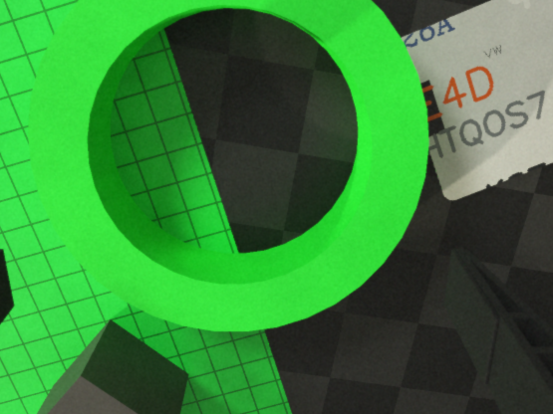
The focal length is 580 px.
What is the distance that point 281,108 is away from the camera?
0.18 meters

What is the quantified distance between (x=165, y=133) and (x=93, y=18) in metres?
0.04

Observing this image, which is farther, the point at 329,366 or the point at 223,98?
the point at 329,366

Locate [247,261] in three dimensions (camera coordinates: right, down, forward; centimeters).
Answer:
(-0.9, 1.7, 18.3)

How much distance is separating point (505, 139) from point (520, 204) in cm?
2.3

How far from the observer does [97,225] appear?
6.35 inches

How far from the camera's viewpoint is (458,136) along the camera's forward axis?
18.0 centimetres

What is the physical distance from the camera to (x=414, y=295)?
0.20m

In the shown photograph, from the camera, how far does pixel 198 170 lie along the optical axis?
0.597 ft

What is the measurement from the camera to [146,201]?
7.26 inches

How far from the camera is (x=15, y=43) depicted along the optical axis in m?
0.17

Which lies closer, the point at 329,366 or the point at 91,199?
the point at 91,199

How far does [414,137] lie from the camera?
15.6 centimetres

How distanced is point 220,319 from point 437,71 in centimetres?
9.8

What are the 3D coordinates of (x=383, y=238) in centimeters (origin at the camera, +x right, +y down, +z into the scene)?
(3.0, 0.9, 16.4)

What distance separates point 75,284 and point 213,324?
5.3cm
